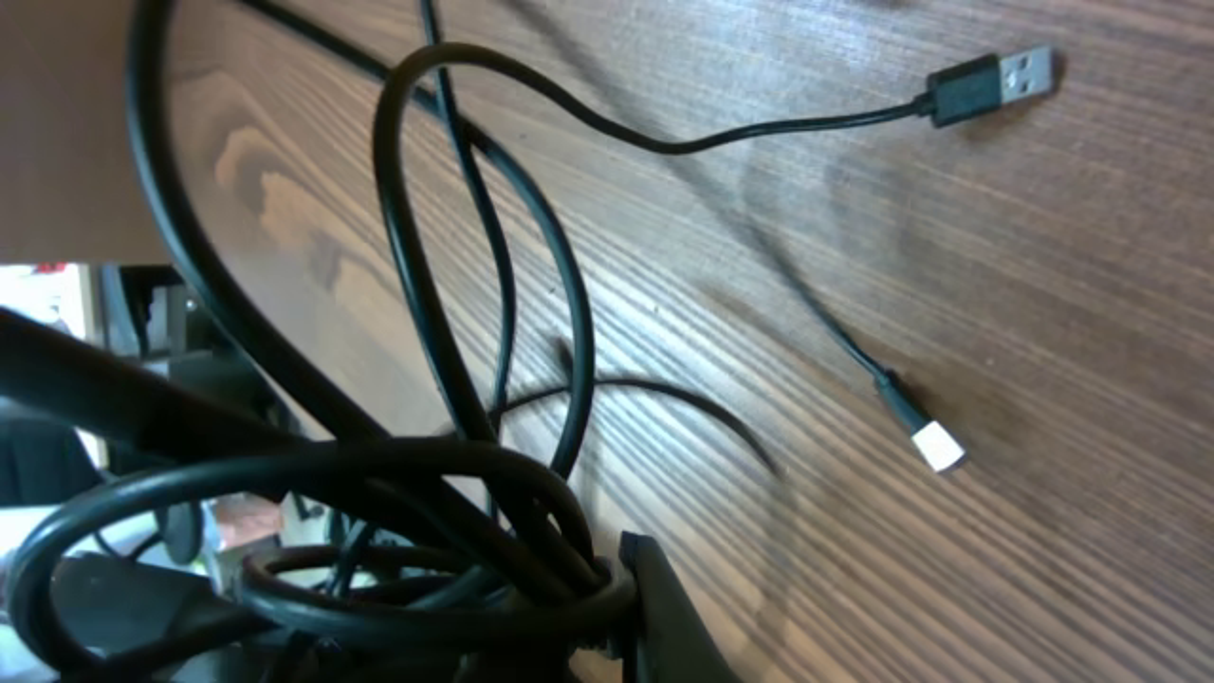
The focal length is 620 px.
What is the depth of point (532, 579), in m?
0.081
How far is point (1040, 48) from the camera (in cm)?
16.1
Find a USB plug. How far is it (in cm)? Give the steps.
Pixel: (983, 84)
Edge pixels: (980, 57), (997, 109)
Size in pixels = √((997 − 980)² + (109 − 57)²) = 55 px
True size ≈ 1.5 cm
Depth = focal length × true size ÷ size in pixels = 620 × 1.5 ÷ 55 = 16.9 cm
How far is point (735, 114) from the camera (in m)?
0.220
